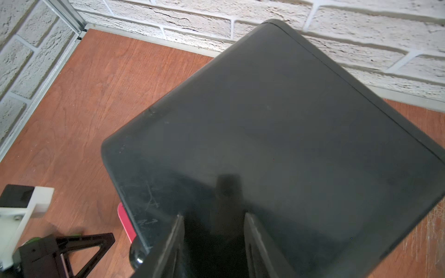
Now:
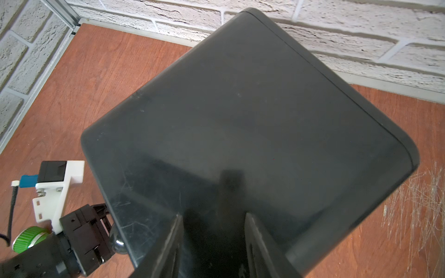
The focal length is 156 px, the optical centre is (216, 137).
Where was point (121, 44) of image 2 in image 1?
[128, 50]
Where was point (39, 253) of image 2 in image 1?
moved
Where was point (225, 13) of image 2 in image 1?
[235, 22]
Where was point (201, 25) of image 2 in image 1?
[210, 33]
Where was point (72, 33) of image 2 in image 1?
[78, 38]
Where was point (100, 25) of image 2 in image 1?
[107, 31]
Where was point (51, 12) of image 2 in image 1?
[57, 17]
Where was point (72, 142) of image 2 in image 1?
[77, 149]
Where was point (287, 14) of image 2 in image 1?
[298, 24]
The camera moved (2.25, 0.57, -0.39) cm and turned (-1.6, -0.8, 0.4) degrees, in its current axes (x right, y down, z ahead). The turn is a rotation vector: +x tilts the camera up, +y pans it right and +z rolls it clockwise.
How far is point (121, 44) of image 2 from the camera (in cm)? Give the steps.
Match in image 1: (128, 50)
Lens distortion: small, but non-square pixels can throw off triangulation
Depth by eye ≈ 40.1 cm
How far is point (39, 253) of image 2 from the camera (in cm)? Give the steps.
Match in image 1: it moved, so can't triangulate
Depth by eye ≈ 18.3 cm
